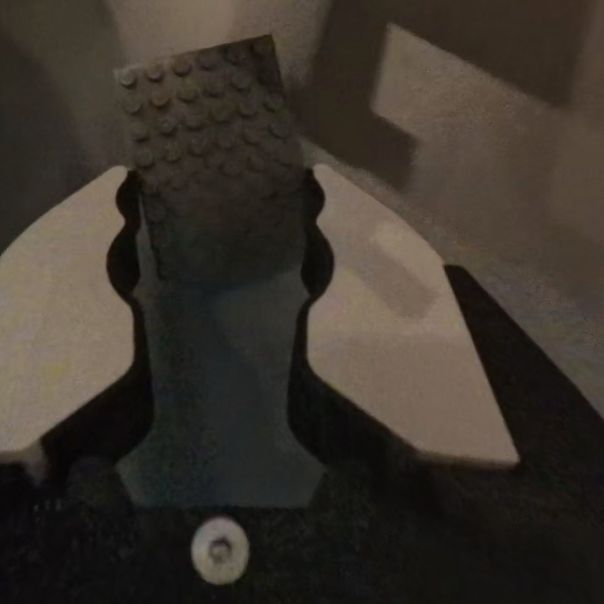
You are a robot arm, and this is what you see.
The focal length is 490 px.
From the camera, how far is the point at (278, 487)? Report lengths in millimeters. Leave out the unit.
169
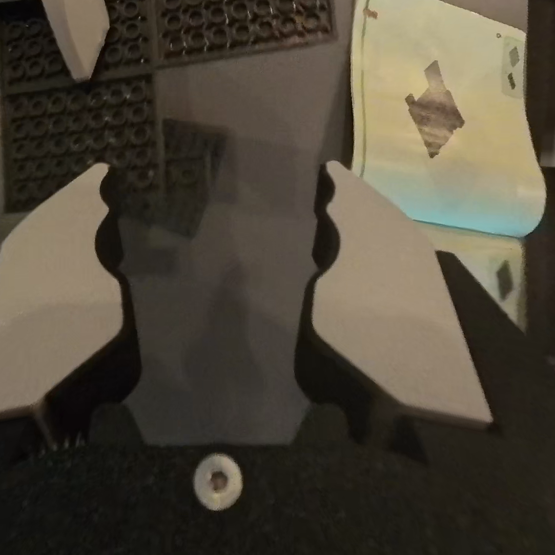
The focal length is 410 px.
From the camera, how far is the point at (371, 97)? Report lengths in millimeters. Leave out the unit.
303
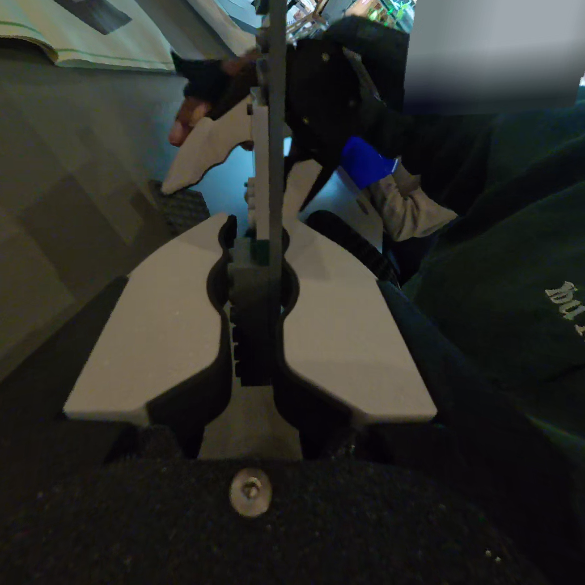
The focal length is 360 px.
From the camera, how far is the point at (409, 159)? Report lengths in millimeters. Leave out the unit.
412
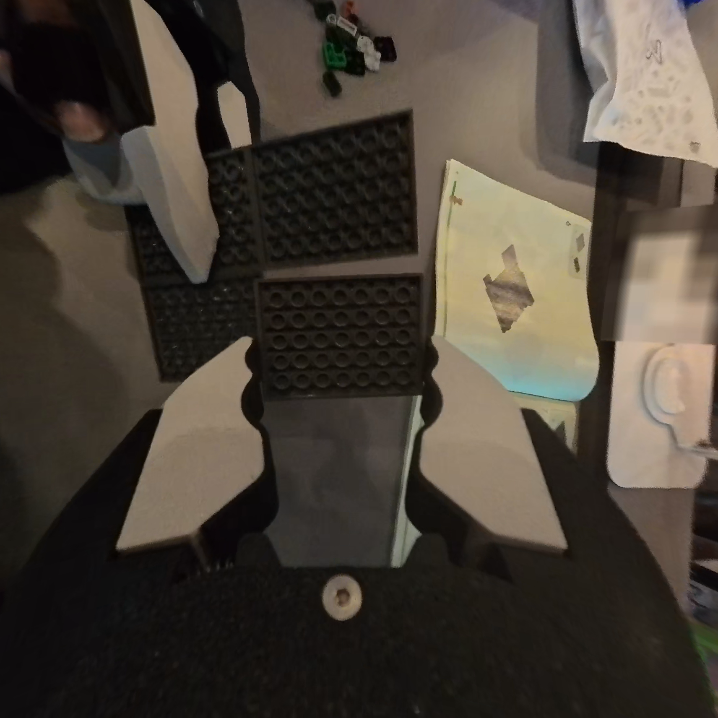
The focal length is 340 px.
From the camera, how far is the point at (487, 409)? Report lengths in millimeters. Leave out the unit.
91
